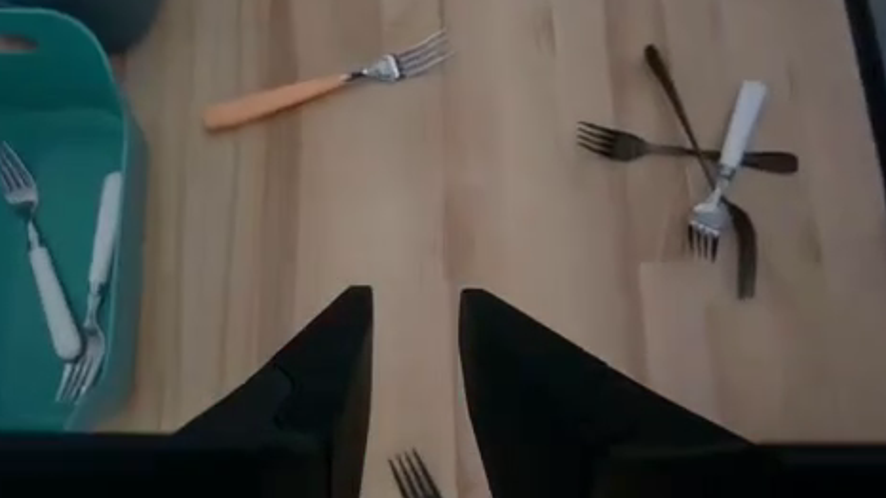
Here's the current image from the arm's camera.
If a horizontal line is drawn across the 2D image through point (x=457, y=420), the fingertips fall above it.
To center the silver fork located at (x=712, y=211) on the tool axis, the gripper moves 25 cm right and 10 cm down.
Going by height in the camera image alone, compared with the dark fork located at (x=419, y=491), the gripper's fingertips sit higher.
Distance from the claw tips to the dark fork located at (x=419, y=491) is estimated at 35 cm.
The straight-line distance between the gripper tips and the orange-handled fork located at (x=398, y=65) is 41 cm.
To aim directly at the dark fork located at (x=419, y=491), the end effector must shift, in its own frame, down.
